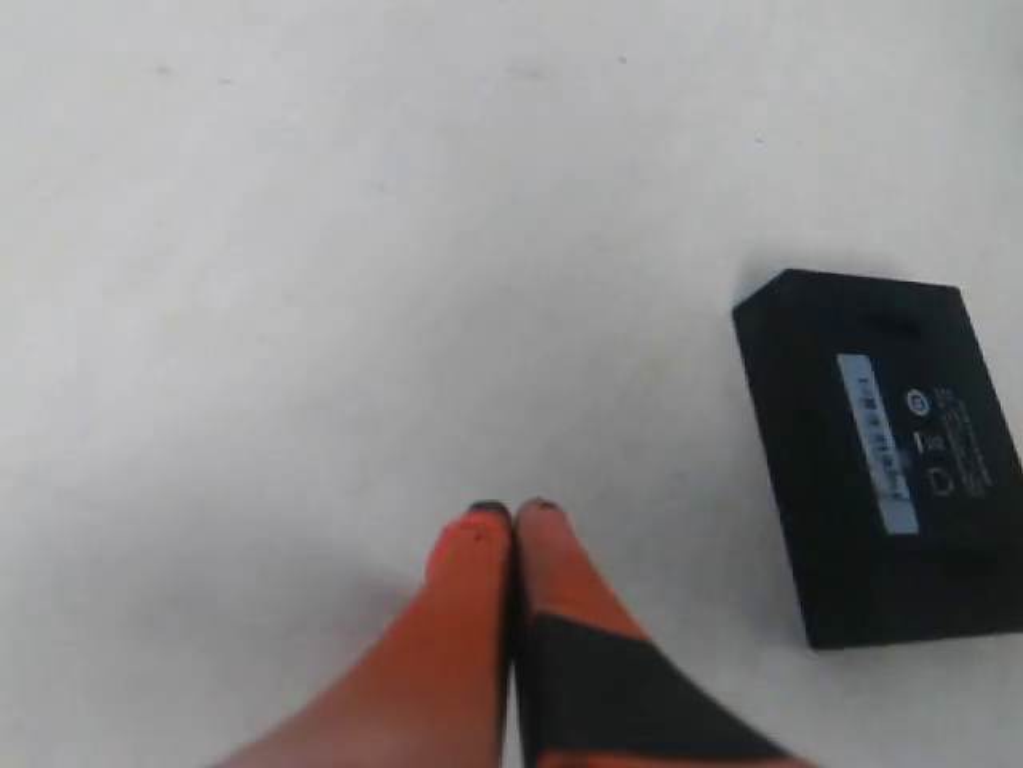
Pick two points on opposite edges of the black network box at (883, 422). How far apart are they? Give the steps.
Actual size ≈ 8.1 cm
Opposite edges: (850, 277), (934, 639)
Apparent size = √((934 − 850)² + (639 − 277)²) = 372 px
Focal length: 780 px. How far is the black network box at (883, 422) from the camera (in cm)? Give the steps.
Depth = focal length × actual size ÷ apparent size = 780 × 8.1 ÷ 372 = 17.0 cm
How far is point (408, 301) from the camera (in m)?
0.17
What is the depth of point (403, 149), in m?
0.19
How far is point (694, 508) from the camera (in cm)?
17.8
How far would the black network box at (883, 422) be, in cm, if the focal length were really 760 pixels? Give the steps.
Depth = focal length × actual size ÷ apparent size = 760 × 8.1 ÷ 372 = 16.5 cm
